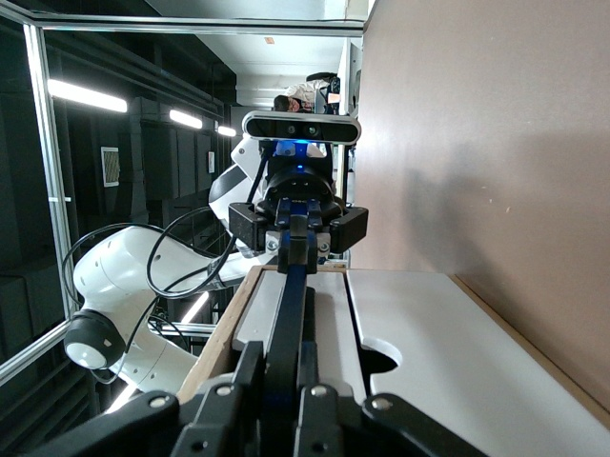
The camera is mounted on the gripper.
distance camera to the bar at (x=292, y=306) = 19 cm.
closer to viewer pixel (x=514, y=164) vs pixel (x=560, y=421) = Pixel (x=560, y=421).
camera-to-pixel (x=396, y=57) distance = 70 cm.
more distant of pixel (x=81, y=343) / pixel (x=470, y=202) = Pixel (x=81, y=343).
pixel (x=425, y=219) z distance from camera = 48 cm.
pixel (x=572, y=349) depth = 20 cm.
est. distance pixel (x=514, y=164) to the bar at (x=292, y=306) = 20 cm.
